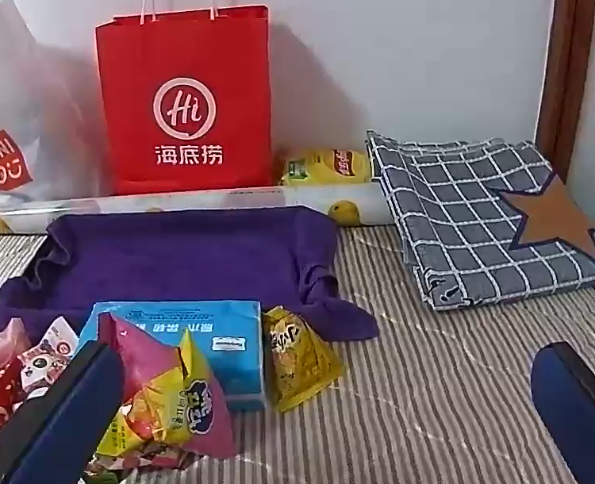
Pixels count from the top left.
Checking: how far is the spot at pixel [270, 216] from my camera right now? No need to be exact. Answer: I'd say 24 inches.
Checking: how far is the spot at pixel [385, 379] from my camera right now? No need to be exact. Answer: I'd say 16 inches.
Checking: how far is the spot at pixel [229, 380] from my camera right now? No need to be exact. Answer: I'd say 14 inches.
Checking: how far is the spot at pixel [447, 143] from my camera right now? No need to be exact. Answer: I'd say 28 inches.
